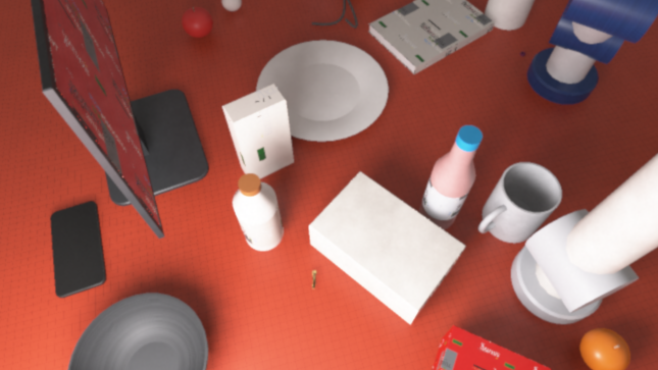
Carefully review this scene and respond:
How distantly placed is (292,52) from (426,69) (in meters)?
0.278

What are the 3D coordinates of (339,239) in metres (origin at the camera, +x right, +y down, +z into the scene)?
(0.015, 0.079, 0.700)

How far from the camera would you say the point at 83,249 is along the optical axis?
765mm

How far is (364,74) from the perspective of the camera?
3.079 feet

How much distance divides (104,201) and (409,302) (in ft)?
1.752

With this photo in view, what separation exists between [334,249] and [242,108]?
247 millimetres

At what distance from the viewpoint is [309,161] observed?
85.1 cm

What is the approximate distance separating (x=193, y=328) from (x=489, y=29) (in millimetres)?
822

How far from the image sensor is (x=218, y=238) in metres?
0.781

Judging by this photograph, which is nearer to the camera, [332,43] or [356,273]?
[356,273]

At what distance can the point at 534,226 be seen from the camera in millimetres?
721

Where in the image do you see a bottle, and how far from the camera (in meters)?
(258, 212), 0.663 meters

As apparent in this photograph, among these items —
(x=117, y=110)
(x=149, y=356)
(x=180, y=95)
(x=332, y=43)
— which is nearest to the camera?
(x=117, y=110)

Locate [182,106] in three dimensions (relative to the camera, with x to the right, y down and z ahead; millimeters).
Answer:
(-280, -150, 902)

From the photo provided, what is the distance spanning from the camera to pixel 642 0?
61.4 cm

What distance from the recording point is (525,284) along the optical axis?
703 mm

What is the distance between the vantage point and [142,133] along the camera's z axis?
2.793 ft

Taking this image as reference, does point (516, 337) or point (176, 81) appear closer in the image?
point (516, 337)
